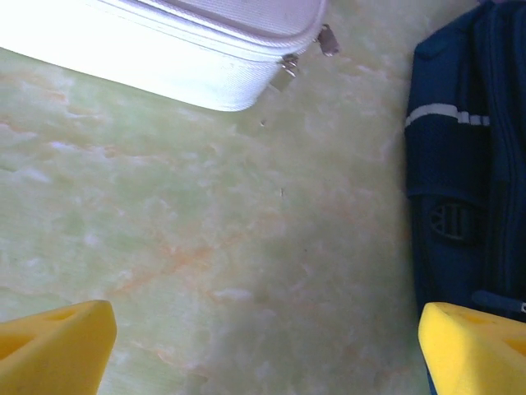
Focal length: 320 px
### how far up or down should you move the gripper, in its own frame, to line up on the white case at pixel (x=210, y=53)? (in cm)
5.4 centimetres up.

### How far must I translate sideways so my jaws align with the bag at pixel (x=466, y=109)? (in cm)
18.2 centimetres to the right.

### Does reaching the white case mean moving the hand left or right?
Left.

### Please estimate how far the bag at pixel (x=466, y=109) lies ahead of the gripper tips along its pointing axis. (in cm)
Around 23.2 centimetres.

